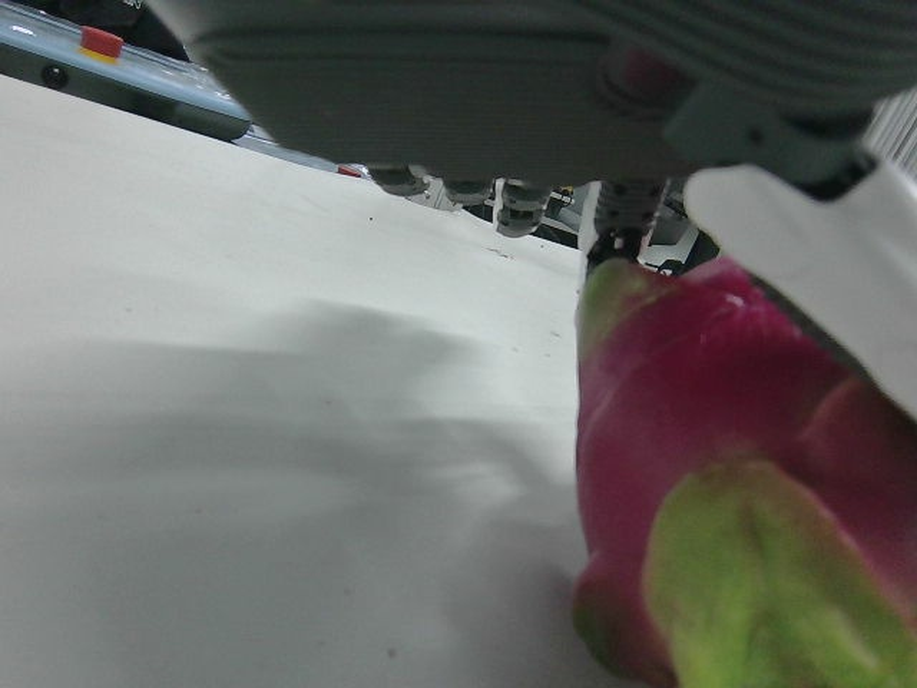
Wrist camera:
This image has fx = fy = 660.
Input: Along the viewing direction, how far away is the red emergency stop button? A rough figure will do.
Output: Maybe 50 centimetres.
